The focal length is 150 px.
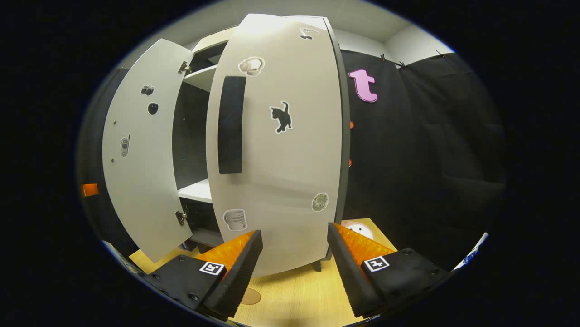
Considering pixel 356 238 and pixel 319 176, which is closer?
pixel 356 238

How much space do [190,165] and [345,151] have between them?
0.526 meters

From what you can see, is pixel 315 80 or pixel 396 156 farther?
pixel 396 156

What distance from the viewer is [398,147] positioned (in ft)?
2.463

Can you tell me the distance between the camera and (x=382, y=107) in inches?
28.91

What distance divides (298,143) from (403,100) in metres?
1.031

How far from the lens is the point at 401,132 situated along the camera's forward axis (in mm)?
731

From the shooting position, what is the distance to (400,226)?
2.542 ft

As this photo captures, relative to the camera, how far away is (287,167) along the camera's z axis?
266mm

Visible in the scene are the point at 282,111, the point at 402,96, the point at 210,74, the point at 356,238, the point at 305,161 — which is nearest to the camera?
the point at 356,238

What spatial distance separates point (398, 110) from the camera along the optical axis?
2.334ft

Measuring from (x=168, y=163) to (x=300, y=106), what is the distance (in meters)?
0.414

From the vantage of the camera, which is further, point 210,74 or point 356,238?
point 210,74

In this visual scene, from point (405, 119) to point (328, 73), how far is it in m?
0.837

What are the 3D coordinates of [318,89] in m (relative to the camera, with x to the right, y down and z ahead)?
(0.060, -0.189, 0.267)

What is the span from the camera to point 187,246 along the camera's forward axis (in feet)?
1.304

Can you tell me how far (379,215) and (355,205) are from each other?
225 mm

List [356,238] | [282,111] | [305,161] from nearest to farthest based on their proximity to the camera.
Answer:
[356,238], [282,111], [305,161]

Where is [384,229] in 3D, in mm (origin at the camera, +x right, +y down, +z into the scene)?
(710, 535, 827)

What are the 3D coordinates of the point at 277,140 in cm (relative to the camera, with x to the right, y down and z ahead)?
(-2.2, -5.4, 25.1)

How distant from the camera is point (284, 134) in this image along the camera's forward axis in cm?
25.4

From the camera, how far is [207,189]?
0.427 m

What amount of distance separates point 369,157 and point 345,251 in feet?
2.784
